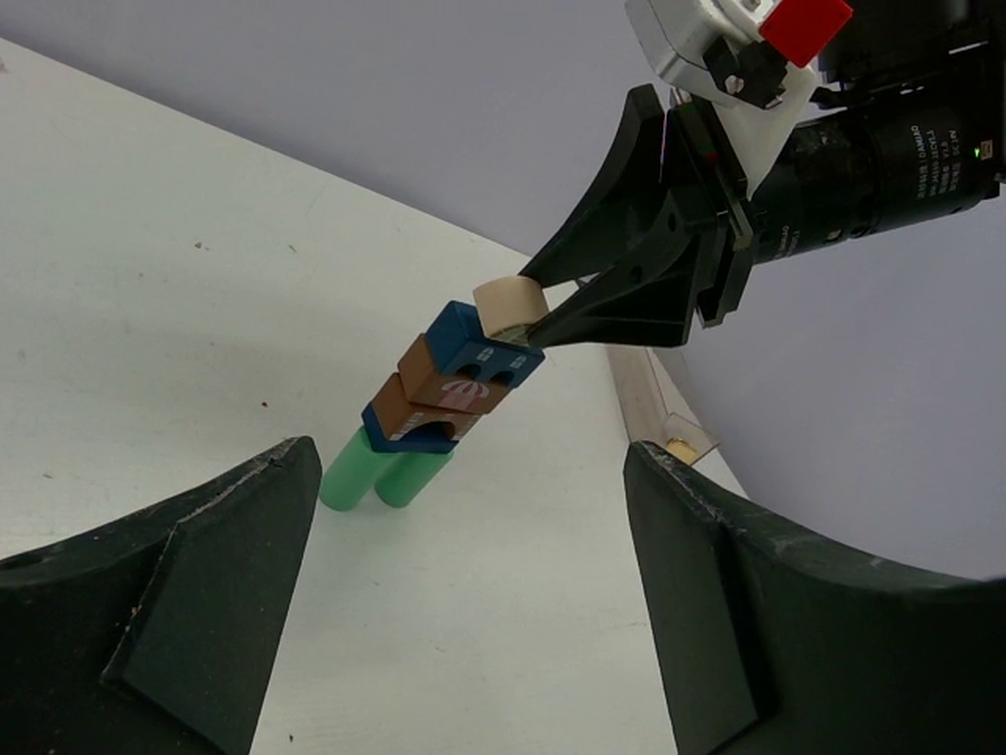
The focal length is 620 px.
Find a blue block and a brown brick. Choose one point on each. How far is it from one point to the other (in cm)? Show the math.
Blue block: at (459, 345), depth ≈ 32.1 cm
Brown brick: at (448, 392), depth ≈ 35.1 cm
Gap across the image ≈ 2.6 cm
Depth gap = 35.1 - 32.1 = 3.0 cm
Distance = √(gap across the image² + depth gap²) = √(2.6² + 3.0²) = 4.0 cm
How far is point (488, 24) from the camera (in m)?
0.643
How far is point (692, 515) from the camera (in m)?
0.099
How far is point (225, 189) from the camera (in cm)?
56.6
